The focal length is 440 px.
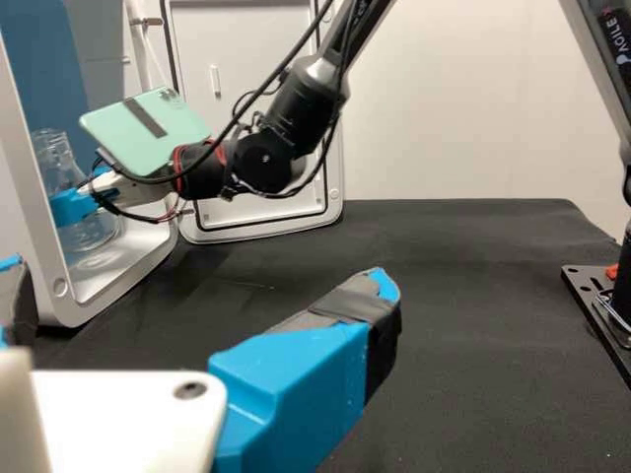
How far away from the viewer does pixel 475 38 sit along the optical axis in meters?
0.709

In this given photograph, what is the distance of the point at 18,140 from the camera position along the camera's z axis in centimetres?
39.0

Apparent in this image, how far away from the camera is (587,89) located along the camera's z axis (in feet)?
2.351

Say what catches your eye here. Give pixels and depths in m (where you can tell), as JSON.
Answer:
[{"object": "black mounting plate", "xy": [586, 278], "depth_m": 0.492}, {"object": "flask", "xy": [59, 188]}, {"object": "open door", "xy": [242, 49], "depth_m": 0.616}]

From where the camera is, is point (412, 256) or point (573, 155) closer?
point (412, 256)

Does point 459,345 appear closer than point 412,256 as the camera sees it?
Yes

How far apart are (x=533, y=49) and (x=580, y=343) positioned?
507mm

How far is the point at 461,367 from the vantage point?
377 millimetres

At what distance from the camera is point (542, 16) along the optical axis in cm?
68.4

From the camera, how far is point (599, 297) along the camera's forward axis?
438mm

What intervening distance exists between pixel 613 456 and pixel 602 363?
0.105 m

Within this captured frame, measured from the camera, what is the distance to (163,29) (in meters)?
0.580

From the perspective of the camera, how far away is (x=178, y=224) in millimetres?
672

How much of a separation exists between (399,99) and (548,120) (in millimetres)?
246

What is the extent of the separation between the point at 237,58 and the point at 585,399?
560mm

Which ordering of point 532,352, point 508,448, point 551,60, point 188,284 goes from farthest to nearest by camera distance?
point 551,60 > point 188,284 > point 532,352 > point 508,448

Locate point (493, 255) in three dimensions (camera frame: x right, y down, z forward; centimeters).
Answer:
(23.6, 2.3, 58.1)

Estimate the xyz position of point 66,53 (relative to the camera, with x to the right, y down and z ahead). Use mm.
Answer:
(-304, -228, 551)
